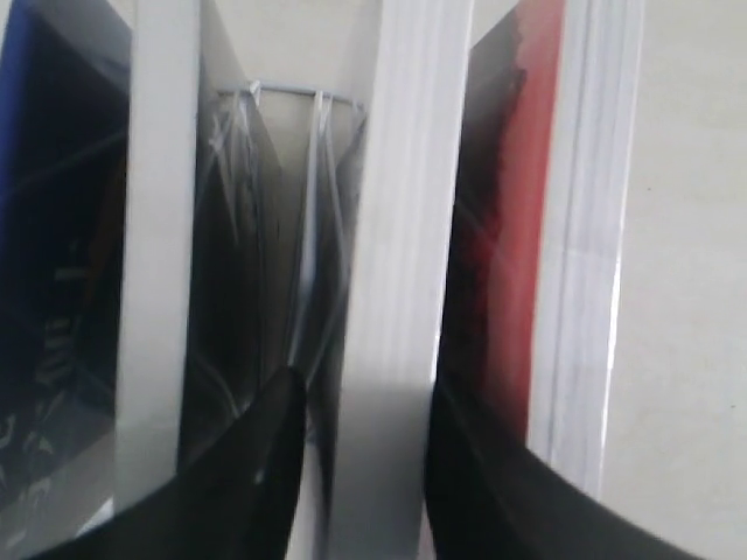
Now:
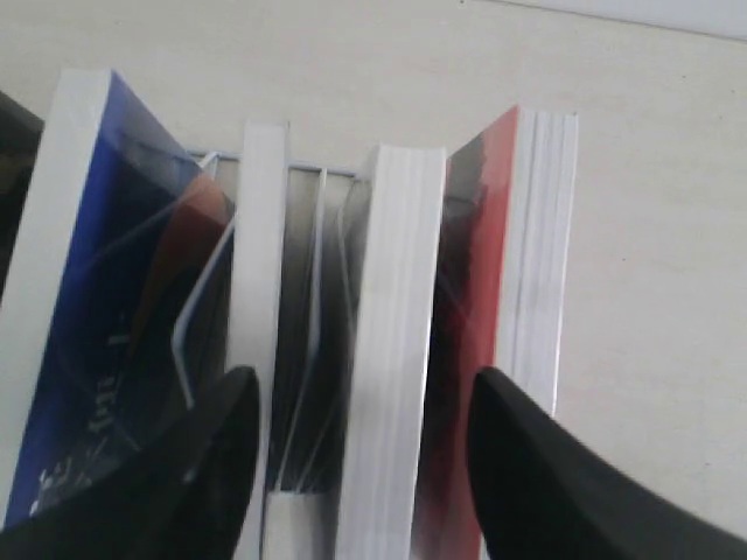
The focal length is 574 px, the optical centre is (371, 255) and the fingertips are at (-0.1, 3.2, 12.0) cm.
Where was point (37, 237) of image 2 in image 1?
out of view
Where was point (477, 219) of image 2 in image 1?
[511, 114]
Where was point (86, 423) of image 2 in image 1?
[32, 375]
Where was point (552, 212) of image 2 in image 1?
[613, 101]
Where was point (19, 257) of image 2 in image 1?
out of view
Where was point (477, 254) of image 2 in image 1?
[511, 161]
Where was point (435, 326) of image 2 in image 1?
[452, 258]
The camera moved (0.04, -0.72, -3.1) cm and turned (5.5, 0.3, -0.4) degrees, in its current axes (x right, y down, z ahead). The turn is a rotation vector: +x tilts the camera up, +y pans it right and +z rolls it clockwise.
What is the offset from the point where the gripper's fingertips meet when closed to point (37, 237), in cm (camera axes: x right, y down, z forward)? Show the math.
Same point in image 1: out of view, so can't triangulate
Depth by eye ≈ 13.1 cm
Right of the camera = (x - centre x) * depth / focal length = (37 - 371) * 13.1 / 574 = -7.6 cm
Down from the camera = (y - centre y) * depth / focal length = (237 - 255) * 13.1 / 574 = -0.4 cm
Offset = (right, down, depth) - fingertips = (-7.6, -0.4, 13.1) - (-0.1, 3.2, 12.0) = (-7.5, -3.6, 1.1) cm
Between the fingers? no
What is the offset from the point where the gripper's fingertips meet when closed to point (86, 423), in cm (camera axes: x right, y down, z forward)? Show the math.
Same point in image 1: (32, 375)
Lens distortion: small
Corrected for the turn = (32, 375) rotated by (-5.5, -0.3, 0.4) degrees = (18, 432)
Disparity in x = 18 - 86 = -68 px
Pixels from centre = 18 - 371 = -353 px
Depth = (focal length * move right - pixels from centre * move ahead) / disparity = (574 * 0.04 - (-353) * (-3.1)) / (-68) = (22.96 - 1094.3) / (-68) = -1071.34 / (-68) = 15.8 cm
Right of the camera = (x - centre x) * depth / focal length = (86 - 371) * 15.8 / 574 = -7.8 cm
Down from the camera = (y - centre y) * depth / focal length = (423 - 255) * 15.8 / 574 = 4.6 cm
Offset = (right, down, depth) - fingertips = (-7.8, 4.6, 15.8) - (-0.1, 3.2, 12.0) = (-7.7, 1.4, 3.8) cm
Between the fingers? no
